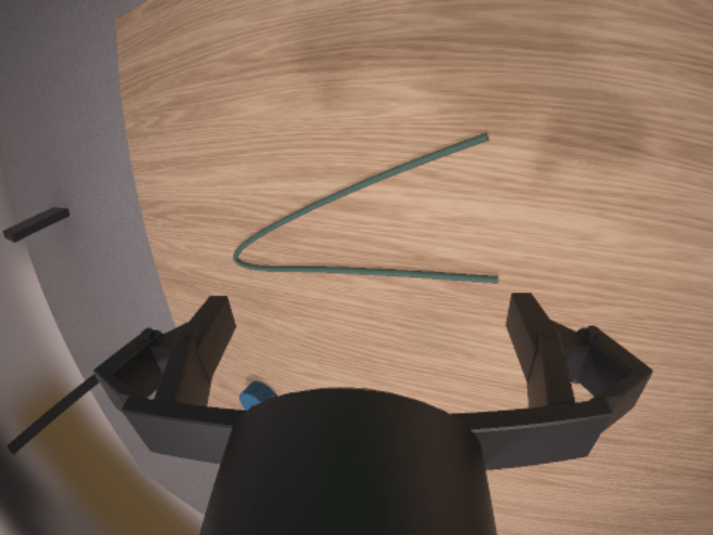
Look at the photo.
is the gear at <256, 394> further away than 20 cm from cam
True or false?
True
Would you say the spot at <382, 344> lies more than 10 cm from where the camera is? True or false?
True
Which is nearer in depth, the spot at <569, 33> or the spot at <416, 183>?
The spot at <569, 33>
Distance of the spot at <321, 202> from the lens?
23.1 cm
